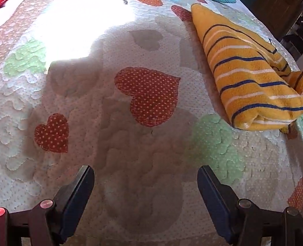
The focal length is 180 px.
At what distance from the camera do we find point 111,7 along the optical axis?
0.332 m

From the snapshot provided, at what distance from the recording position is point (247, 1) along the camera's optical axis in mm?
2320

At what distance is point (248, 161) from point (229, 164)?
0.037 metres

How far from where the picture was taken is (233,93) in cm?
22.1

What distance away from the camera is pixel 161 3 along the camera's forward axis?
0.401m

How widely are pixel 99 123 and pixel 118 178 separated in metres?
0.064

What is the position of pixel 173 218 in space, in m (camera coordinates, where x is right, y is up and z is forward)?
(0.023, -0.096, 0.159)

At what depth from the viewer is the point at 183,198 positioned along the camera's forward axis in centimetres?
16.9

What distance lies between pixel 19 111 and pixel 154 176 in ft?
0.552

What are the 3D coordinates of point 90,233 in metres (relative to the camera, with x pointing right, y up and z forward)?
(-0.056, -0.103, 0.134)

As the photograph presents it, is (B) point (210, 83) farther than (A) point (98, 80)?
Yes

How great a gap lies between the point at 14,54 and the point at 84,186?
0.254m

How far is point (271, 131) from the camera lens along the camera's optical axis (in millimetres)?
257

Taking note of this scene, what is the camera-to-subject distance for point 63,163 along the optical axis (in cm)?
15.3

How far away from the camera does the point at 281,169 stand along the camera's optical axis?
0.738ft

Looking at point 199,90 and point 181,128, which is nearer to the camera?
point 181,128
